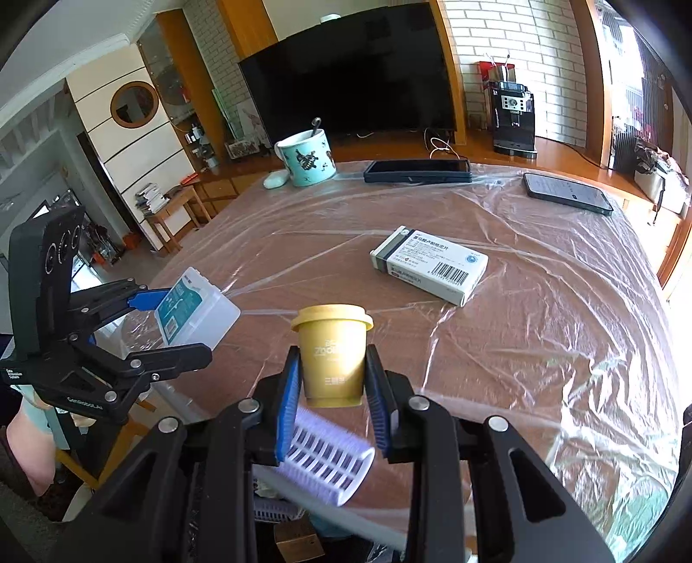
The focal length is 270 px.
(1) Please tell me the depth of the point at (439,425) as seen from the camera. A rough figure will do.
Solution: Around 7 centimetres.
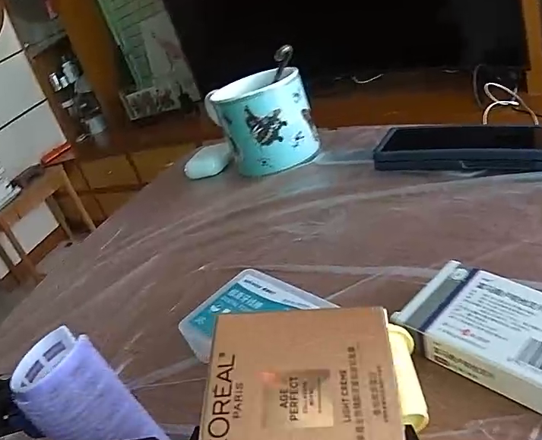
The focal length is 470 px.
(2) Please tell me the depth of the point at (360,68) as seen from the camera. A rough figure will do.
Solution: Around 149 centimetres.
